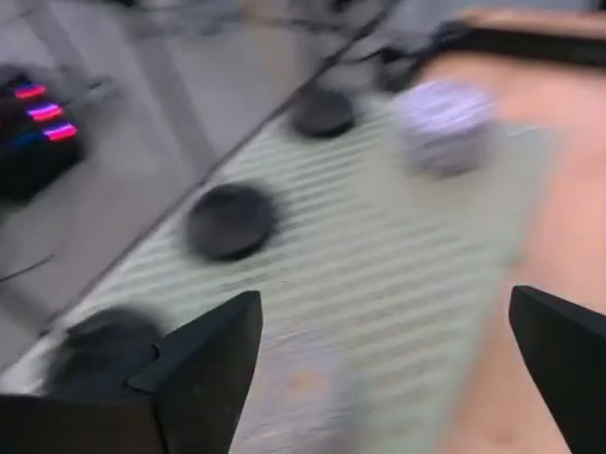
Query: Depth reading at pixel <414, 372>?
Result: About 0.182 m
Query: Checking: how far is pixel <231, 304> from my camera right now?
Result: About 0.096 m
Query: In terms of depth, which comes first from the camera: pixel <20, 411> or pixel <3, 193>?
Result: Pixel <20, 411>
